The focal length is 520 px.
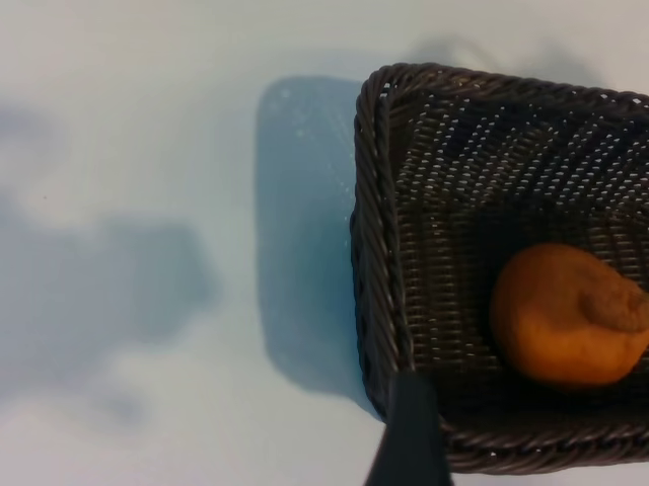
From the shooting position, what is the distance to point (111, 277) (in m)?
0.21

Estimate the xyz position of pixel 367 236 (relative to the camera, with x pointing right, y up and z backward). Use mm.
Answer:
(13, -3, -183)

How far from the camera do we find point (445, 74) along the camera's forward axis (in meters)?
0.21

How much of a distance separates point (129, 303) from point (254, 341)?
0.172ft

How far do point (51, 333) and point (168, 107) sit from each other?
11.1 centimetres

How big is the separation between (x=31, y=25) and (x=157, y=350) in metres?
0.16

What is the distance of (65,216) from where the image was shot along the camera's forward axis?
0.22m

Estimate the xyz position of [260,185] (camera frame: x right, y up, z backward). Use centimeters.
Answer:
(-3.3, 2.0, -24.4)

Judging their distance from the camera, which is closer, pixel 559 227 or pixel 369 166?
pixel 369 166

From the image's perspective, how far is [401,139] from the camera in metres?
0.23

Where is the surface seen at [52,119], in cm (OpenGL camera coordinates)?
(-12.1, 4.7, -23.1)

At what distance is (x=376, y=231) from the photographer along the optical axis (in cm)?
18.1

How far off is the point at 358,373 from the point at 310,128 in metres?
0.12

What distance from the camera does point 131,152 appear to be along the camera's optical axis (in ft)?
0.77

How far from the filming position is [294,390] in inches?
8.52

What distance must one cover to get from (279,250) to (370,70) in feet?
0.37

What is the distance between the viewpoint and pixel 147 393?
203 millimetres

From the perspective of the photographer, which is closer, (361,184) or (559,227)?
(361,184)

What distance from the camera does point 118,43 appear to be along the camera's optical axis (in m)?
0.25

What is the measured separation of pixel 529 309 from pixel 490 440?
7.0 cm

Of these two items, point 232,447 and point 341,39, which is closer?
point 232,447
